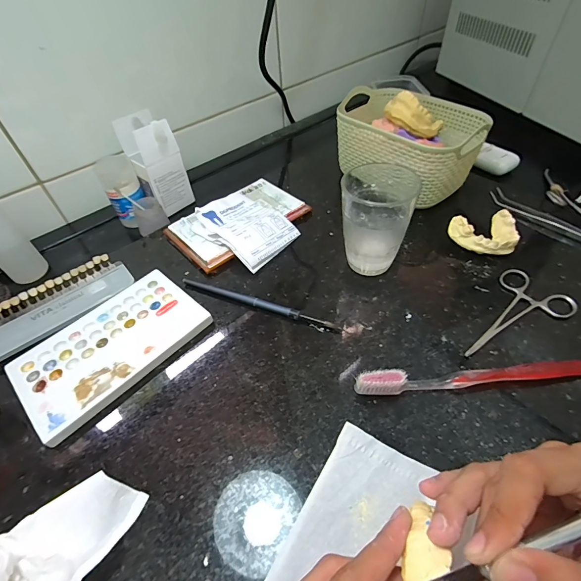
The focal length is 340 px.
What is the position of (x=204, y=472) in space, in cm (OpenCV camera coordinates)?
(-6.0, 12.7, 23.9)

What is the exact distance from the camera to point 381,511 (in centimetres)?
21.5

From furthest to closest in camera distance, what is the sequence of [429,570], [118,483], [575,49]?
1. [575,49]
2. [118,483]
3. [429,570]

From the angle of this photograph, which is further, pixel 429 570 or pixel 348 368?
pixel 348 368

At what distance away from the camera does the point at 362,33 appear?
29.59 inches

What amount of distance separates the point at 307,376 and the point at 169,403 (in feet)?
0.37

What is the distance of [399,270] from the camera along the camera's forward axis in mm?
353

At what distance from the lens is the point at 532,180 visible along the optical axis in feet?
1.61

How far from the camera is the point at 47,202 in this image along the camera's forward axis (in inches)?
17.93

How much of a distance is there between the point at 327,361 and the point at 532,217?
0.990 feet

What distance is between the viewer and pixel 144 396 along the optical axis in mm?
279

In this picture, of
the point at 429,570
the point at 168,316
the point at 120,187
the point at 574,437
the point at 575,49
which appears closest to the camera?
the point at 429,570

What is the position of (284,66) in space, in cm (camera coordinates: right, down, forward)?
(-1.0, -37.7, 57.4)

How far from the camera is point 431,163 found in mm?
362

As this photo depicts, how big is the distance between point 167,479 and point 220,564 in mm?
64

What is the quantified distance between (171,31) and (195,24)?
3.5 centimetres

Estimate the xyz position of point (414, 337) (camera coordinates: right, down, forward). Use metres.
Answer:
(0.109, 0.041, 0.300)

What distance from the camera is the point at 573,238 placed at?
36.7cm

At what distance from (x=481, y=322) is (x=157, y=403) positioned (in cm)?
28.6

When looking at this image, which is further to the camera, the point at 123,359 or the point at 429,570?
the point at 123,359

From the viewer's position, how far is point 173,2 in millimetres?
469

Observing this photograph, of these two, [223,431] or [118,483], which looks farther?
[223,431]

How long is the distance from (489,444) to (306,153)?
68.9 centimetres
